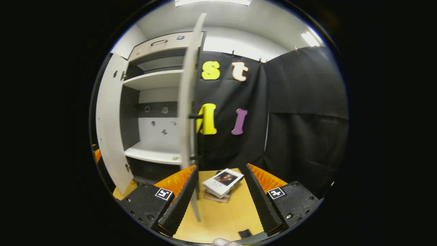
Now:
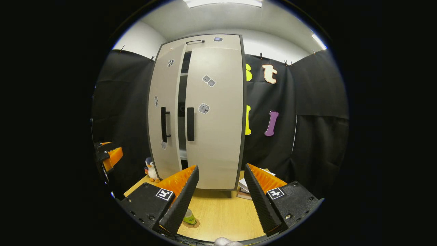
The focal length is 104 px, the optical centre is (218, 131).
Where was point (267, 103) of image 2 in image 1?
[235, 100]
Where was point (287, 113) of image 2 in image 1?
[258, 111]
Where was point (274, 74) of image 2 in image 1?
[245, 72]
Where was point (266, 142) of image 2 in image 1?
[235, 141]
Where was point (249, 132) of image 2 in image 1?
[214, 131]
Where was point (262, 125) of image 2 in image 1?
[229, 124]
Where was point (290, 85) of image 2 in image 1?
[262, 83]
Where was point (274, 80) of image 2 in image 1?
[244, 78]
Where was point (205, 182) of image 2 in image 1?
hidden
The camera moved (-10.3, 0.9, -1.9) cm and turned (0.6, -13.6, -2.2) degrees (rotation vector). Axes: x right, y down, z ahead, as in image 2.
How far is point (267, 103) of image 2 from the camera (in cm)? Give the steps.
Same point in image 1: (235, 100)
Lens distortion: too large to triangulate
Depth ≈ 95.2 cm
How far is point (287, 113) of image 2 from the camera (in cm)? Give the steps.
Same point in image 1: (258, 111)
Lens distortion: too large to triangulate
Depth ≈ 94.3 cm
